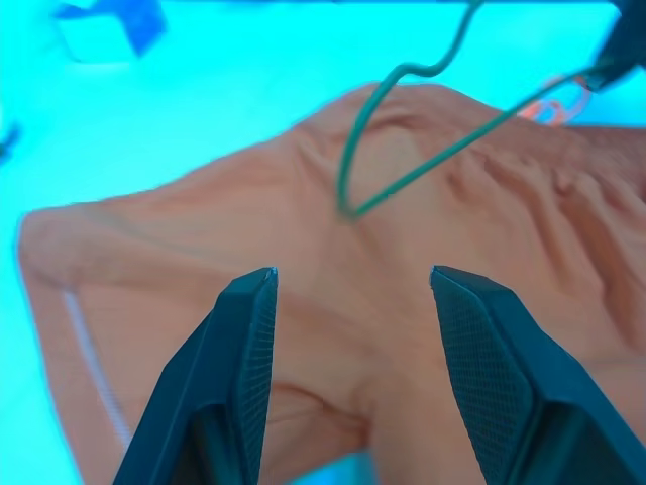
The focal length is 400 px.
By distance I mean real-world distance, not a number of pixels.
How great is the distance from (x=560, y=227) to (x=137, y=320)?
0.858 ft

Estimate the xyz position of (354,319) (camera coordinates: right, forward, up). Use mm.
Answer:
(17, 218, -41)

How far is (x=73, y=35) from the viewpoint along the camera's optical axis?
20.40 inches

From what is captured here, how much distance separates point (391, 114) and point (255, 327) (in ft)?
0.929

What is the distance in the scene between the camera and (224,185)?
0.992 feet

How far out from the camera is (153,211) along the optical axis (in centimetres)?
28.9

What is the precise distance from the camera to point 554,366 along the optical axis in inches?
2.47

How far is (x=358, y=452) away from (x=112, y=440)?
0.118 meters

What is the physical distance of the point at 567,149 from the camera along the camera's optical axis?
0.285m

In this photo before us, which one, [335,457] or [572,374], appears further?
[335,457]

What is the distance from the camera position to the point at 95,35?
515mm

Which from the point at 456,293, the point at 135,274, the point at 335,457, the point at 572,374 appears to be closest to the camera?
the point at 572,374

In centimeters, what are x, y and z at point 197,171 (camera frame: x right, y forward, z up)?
(-9.9, 31.5, 5.8)

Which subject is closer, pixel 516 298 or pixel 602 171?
pixel 516 298

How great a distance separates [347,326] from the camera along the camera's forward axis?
215 millimetres

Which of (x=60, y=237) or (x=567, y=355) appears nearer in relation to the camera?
(x=567, y=355)

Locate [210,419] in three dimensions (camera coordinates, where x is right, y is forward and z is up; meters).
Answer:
(-0.017, 0.060, -0.027)

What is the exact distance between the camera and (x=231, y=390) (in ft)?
0.204

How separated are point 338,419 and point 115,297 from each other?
15.2 centimetres

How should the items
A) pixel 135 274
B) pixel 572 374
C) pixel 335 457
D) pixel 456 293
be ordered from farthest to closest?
1. pixel 135 274
2. pixel 335 457
3. pixel 456 293
4. pixel 572 374

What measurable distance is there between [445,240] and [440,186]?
0.169ft

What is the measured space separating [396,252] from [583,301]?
0.105 metres

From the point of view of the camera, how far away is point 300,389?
19.3cm
